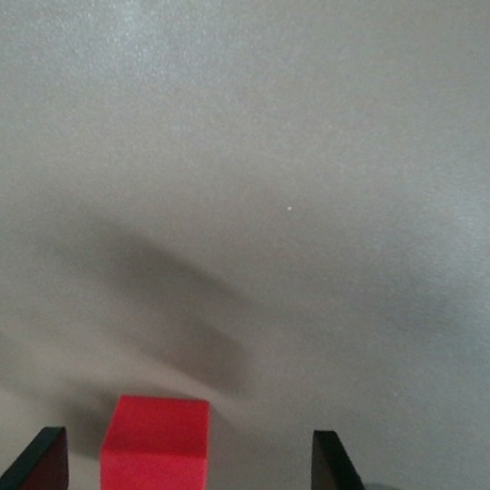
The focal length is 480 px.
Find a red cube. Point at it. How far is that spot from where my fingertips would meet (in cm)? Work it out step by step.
Where the fingertips would meet: pixel (189, 465), depth ≈ 16.4 cm
Red cube: pixel (153, 483), depth ≈ 15.0 cm
Ahead = object depth - fingertip depth = 15.0 - 16.4 = -1.4 cm
Right of the fingertips ≈ -1.0 cm
Down from the fingertips ≈ 0.0 cm
Total distance = sqrt(ahead^2 + right^2 + down^2) = sqrt((-1.4)^2 + (-1.0)^2 + 0.0^2) = 1.7 cm
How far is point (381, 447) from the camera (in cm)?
18.4
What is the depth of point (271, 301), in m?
0.167
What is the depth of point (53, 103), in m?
0.148
